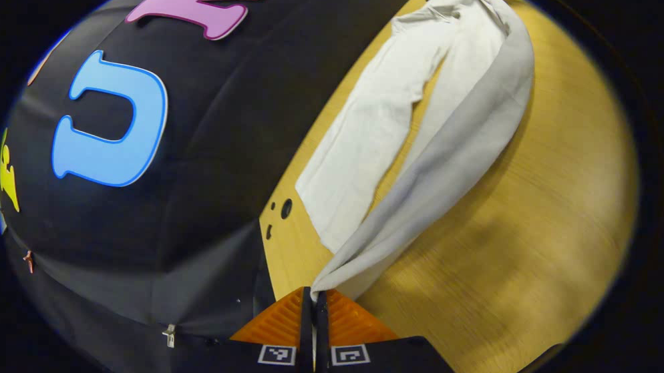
**What's the depth of point (268,109) in this frame? Round it. Reply in plain English.**
About 14 in.

**What's the distance from my viewpoint to point (305,71)? Round it. Reply in plain English.**
Around 14 in.

**Camera distance of point (159,265)? Round it. Reply in plain English.**
Estimated at 15 in.

**How do point (226,153) and point (209,75) compare, which is closer to the camera? Reply in plain English.**
Point (209,75), by the look of it.

